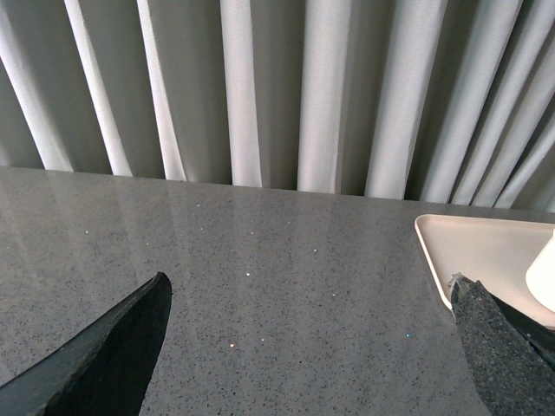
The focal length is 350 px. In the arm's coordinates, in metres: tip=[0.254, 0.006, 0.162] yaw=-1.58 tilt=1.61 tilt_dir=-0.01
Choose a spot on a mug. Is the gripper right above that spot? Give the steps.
Mug: at (545, 276)
Spot straight below the gripper: below the picture
Error right in the picture ≈ 0.308 m
Error up in the picture ≈ 0.237 m
Picture right, in the arm's axes = (cos(yaw), sin(yaw)) = (cos(-1.58), sin(-1.58)) = (-0.009, -1.000)
Picture up, in the arm's axes = (-sin(yaw), cos(yaw)) = (1.000, -0.009)
Move = error right * picture right + error up * picture up = 0.308 * (-0.009, -1.000) + 0.237 * (1.000, -0.009) = (0.234, -0.310) m
Goal = tip + move = (0.254, 0.006) + (0.234, -0.310) = (0.488, -0.304) m
Distance to move = sqrt(0.234^2 + (-0.310)^2) = 0.388 m
Lined up (within 0.02 m)? 0.388 >= 0.02, so no
